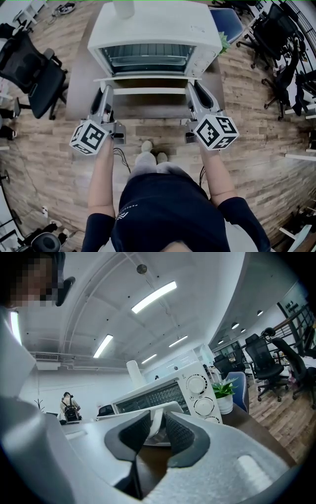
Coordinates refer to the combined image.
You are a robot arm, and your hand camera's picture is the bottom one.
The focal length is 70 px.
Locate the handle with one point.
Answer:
[156,421]

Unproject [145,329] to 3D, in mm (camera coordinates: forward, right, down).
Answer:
(3099, -596, -2206)

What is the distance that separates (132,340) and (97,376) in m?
2.51

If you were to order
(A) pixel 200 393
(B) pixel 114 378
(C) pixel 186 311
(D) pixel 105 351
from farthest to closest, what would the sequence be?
(B) pixel 114 378
(D) pixel 105 351
(C) pixel 186 311
(A) pixel 200 393

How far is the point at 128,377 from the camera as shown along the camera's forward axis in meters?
4.73

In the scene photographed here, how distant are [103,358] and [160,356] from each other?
354.7 cm

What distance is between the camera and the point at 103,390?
3.05m

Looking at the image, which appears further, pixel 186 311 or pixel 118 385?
pixel 118 385

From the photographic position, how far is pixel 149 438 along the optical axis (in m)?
0.09

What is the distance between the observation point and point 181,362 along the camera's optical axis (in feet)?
14.81

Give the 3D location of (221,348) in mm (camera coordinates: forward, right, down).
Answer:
(4405, 4668, -2066)

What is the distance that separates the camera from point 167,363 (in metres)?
4.91

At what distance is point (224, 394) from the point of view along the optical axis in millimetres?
232

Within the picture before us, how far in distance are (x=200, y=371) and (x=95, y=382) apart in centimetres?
405.8

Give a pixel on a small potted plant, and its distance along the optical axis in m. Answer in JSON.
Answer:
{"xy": [225, 395], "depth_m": 0.232}

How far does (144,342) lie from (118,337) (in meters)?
1.56

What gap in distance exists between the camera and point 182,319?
314.8 centimetres

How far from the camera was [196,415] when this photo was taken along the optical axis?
0.549 feet

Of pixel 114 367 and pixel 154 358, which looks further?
pixel 154 358
